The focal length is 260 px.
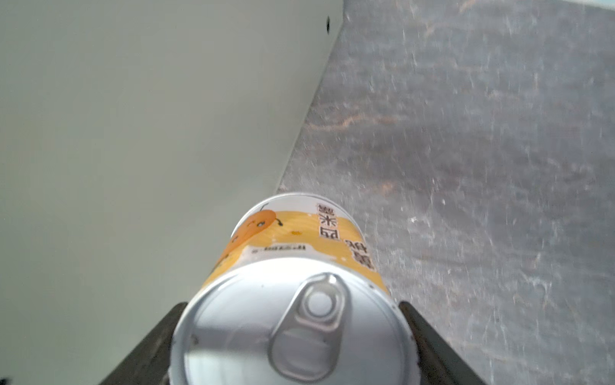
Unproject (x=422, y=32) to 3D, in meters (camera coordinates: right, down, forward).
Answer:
(0.191, -0.251, 0.424)

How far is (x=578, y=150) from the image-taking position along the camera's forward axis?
36.5cm

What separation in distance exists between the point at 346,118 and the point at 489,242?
251 millimetres

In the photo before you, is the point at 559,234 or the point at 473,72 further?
the point at 473,72

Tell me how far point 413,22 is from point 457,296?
1.318 ft

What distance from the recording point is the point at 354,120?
40.6cm

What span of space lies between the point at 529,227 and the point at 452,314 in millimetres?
146

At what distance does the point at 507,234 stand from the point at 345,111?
26.9 centimetres

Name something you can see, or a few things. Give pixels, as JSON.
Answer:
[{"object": "yellow can", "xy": [290, 241]}]

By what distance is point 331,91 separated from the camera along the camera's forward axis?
42.0 centimetres

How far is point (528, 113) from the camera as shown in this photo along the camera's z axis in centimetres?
38.1

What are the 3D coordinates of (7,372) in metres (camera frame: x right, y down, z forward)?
(-0.131, 0.074, 0.110)

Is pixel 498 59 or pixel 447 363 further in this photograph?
pixel 498 59

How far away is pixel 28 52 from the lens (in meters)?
0.07

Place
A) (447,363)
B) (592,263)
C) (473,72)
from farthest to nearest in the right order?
(473,72)
(592,263)
(447,363)

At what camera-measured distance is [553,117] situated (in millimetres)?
376

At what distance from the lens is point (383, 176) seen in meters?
0.38

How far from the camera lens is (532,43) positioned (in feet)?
1.31
